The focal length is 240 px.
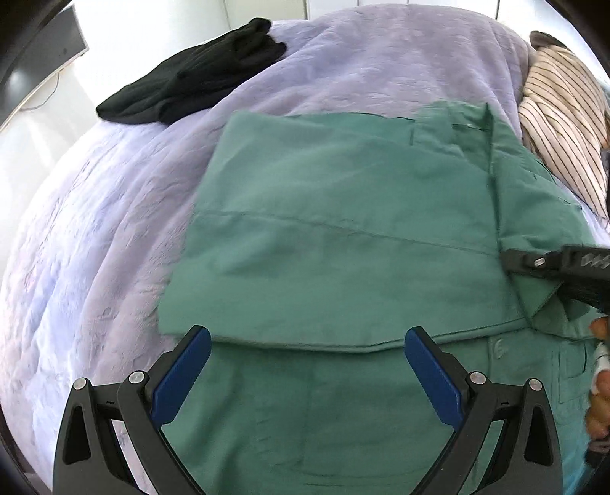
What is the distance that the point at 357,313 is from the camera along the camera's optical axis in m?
0.128

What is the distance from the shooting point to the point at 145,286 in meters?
0.150

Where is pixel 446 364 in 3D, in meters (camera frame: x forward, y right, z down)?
(0.070, 0.053, 0.039)

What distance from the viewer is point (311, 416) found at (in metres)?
0.105

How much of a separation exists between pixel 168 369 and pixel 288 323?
0.223 ft

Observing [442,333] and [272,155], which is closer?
[442,333]

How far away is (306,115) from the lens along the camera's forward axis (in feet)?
0.703

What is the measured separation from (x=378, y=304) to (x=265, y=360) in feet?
0.236

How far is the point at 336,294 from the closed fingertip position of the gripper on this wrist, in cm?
2.4

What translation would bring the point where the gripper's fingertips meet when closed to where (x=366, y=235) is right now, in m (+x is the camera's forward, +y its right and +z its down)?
(0.023, 0.041, -0.051)

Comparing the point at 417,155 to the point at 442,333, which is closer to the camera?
the point at 442,333

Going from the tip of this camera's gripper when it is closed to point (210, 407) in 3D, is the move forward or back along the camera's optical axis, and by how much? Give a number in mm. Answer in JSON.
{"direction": "back", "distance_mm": 27}

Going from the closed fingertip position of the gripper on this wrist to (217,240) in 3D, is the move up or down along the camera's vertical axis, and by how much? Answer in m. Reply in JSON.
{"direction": "up", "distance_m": 0.048}

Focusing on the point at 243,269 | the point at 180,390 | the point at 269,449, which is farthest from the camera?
the point at 243,269

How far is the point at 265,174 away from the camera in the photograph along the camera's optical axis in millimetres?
174

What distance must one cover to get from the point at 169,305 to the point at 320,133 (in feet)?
0.604

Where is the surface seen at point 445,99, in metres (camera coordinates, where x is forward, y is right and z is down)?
(0.250, 0.217, -0.248)

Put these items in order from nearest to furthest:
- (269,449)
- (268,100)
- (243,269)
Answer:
(269,449) < (243,269) < (268,100)

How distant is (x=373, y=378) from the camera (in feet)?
0.372

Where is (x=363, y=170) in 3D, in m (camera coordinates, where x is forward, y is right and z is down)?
(0.176, 0.047, -0.072)

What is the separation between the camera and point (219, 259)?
144mm

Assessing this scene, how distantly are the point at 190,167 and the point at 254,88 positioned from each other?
0.504ft

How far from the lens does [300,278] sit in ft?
0.449

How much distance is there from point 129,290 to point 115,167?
0.766 feet

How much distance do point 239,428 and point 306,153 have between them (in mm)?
202

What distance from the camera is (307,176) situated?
0.564ft
